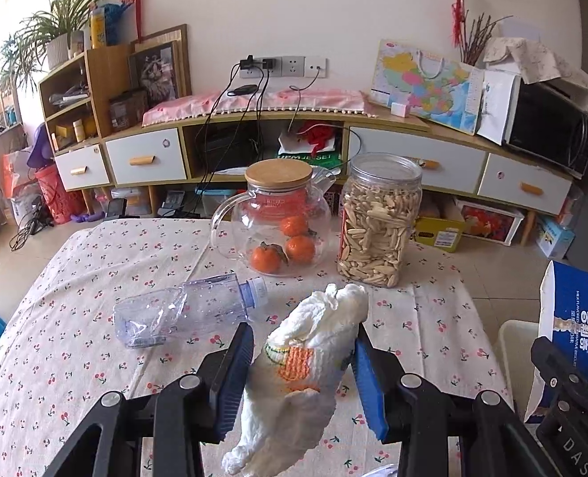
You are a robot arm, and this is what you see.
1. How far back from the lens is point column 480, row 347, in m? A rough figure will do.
Roughly 0.26 m from the viewpoint.
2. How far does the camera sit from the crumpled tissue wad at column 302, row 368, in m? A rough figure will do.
The crumpled tissue wad at column 302, row 368 sits about 0.09 m away.
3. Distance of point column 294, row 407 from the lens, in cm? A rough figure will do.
I'd estimate 8 cm.
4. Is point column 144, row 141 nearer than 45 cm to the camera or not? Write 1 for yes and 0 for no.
0
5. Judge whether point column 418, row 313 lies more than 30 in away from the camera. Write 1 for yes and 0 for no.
0
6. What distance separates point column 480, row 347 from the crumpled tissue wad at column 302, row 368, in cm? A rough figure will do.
30 cm
